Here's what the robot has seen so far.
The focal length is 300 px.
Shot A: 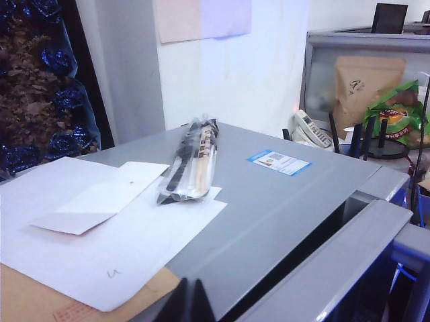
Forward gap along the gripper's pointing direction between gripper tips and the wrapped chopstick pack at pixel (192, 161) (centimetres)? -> 22.7 centimetres.
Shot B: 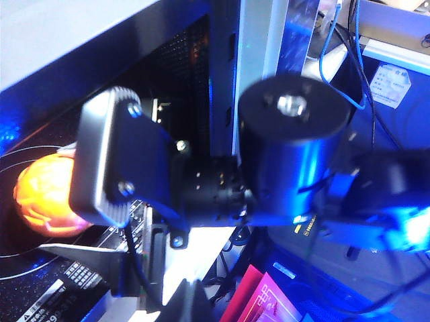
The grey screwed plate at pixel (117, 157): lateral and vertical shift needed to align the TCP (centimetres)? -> Left 4.2 centimetres, up 0.8 centimetres.
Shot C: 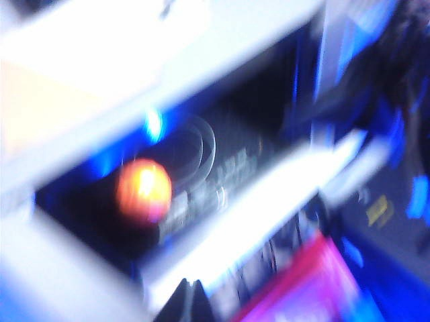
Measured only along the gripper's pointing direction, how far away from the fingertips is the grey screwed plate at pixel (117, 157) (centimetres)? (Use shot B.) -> 6.8 centimetres.
